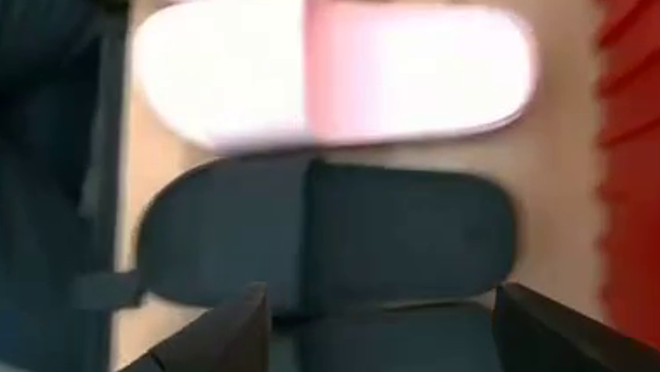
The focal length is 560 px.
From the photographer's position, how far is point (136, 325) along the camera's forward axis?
14.80 inches

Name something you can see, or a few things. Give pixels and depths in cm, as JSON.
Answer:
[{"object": "outermost black slide", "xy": [360, 371], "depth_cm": 31.4}]

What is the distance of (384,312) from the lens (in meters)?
0.319

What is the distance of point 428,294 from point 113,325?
21.6cm

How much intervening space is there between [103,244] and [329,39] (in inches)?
8.28

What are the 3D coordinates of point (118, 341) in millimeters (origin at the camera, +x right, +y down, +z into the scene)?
(-144, 106, 377)

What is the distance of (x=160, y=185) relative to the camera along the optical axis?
0.381m

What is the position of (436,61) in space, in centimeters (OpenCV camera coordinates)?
(6.1, -7.1, 32.6)

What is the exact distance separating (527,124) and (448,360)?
145mm

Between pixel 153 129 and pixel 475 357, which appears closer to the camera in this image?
pixel 475 357

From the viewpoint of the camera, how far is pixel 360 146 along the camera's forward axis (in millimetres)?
348

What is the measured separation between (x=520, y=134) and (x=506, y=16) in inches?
2.67

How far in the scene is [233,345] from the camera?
76 millimetres

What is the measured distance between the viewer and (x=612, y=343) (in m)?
0.077

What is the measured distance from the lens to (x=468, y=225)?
31.2 cm

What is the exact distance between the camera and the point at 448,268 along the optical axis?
0.312 metres
